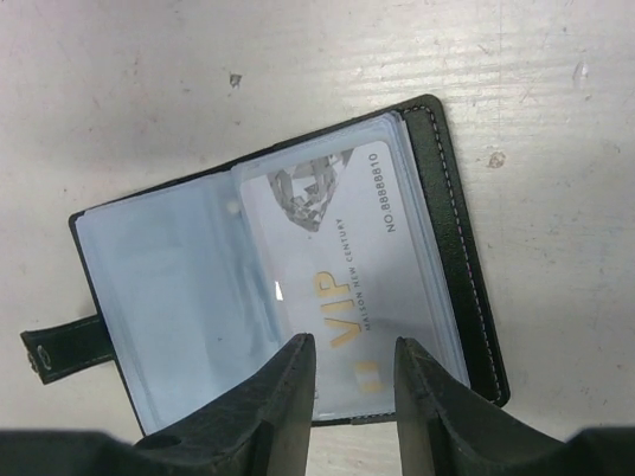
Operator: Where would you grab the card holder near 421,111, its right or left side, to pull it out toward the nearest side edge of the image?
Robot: right
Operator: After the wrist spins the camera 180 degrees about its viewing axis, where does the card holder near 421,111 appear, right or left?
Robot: left
